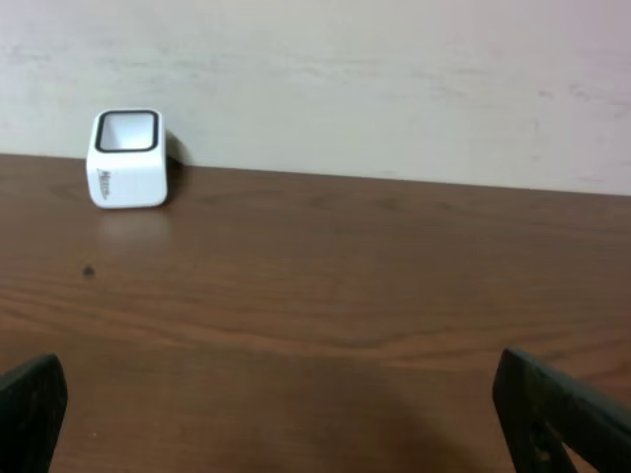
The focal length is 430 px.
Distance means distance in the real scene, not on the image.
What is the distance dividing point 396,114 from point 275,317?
33.1 centimetres

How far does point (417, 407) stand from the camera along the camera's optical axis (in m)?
0.293

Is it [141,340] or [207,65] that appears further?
[207,65]

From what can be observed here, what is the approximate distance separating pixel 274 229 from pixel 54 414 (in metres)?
0.393

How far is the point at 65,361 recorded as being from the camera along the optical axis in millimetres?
293

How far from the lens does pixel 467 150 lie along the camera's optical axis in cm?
57.9

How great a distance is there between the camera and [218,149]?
58.7 cm

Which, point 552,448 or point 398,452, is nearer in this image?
point 552,448

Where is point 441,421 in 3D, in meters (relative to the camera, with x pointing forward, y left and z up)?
(0.286, -0.081, -0.120)

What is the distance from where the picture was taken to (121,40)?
0.516 m

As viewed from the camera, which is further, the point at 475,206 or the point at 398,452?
the point at 475,206

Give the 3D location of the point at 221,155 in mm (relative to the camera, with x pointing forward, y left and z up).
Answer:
(593, 133, 114)

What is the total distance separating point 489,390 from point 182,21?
507mm

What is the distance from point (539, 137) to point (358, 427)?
0.460m

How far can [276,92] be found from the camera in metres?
0.546

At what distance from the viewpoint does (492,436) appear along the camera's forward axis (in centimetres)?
28.1

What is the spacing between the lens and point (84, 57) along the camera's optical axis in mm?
527
